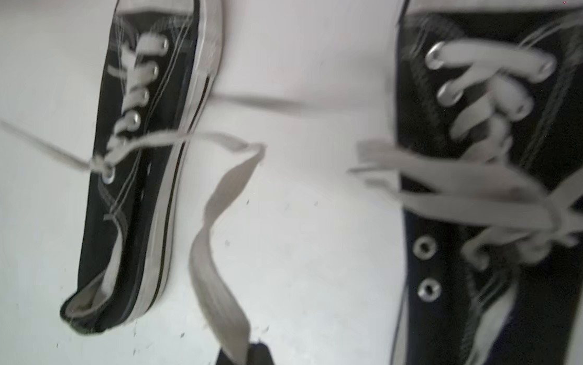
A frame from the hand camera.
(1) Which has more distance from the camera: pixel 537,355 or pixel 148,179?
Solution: pixel 148,179
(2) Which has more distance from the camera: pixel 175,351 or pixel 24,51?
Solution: pixel 24,51
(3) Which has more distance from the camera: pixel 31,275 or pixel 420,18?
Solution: pixel 31,275
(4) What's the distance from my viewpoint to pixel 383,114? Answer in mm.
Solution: 212 mm
